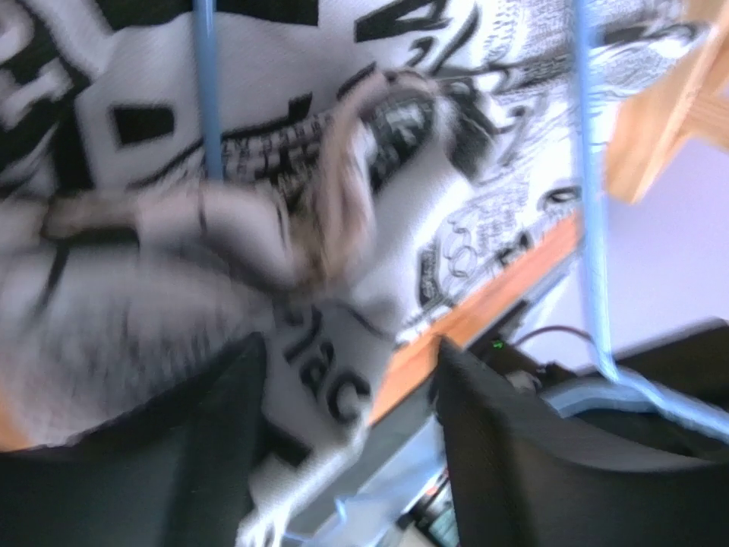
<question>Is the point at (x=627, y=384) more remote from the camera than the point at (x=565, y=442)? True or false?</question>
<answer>true</answer>
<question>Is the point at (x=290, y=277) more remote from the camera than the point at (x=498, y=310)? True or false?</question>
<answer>false</answer>
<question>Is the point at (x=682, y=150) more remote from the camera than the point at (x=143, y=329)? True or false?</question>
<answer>true</answer>
